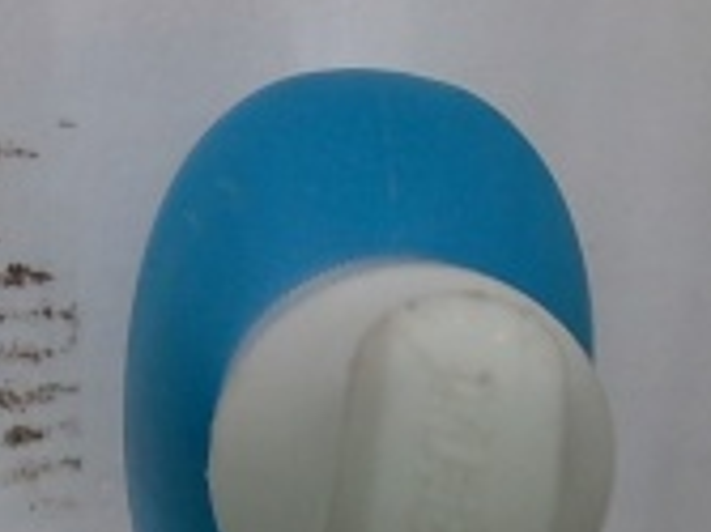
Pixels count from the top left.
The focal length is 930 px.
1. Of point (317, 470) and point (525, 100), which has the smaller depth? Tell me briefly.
Point (317, 470) is closest.
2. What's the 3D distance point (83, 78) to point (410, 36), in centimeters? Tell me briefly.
9.0cm or so.
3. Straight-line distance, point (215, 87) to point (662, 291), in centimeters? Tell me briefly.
Around 14.0cm, point to point.
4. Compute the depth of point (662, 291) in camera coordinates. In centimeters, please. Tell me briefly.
27.5cm.
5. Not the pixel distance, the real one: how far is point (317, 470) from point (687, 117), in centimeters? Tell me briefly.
Around 22.9cm, point to point.
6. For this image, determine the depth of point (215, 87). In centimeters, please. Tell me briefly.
Estimated at 25.3cm.
